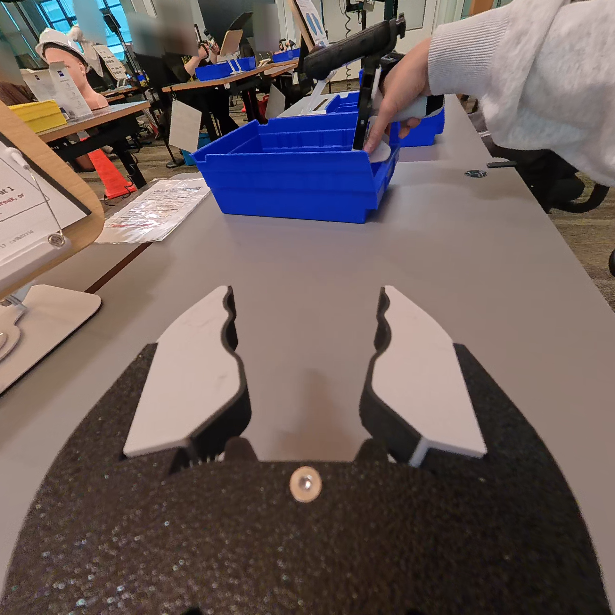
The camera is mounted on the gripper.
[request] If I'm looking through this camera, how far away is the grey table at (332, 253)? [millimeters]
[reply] 349
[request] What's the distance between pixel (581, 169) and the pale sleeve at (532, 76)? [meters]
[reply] 0.122
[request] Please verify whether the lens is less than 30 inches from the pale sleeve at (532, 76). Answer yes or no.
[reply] Yes
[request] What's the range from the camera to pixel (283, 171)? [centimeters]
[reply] 35.9
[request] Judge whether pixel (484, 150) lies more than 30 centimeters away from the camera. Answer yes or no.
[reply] Yes
